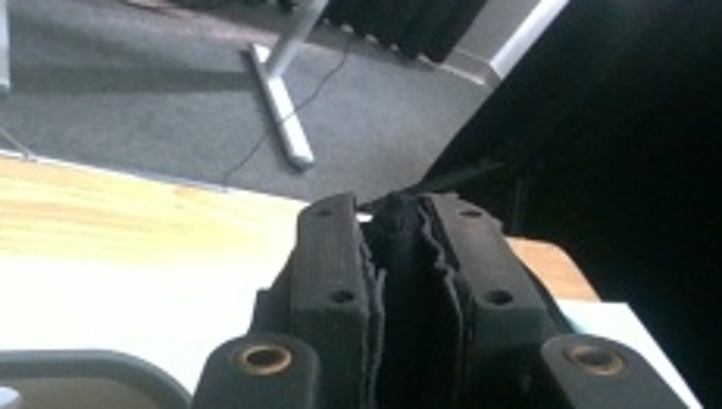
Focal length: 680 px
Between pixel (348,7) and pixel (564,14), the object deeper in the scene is pixel (348,7).
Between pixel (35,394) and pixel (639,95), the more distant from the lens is pixel (639,95).
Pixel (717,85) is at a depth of 1.4 metres.
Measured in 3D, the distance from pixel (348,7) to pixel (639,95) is 1.2 metres.
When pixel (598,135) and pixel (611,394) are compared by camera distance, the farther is pixel (598,135).
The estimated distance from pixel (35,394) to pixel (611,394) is 0.2 metres.
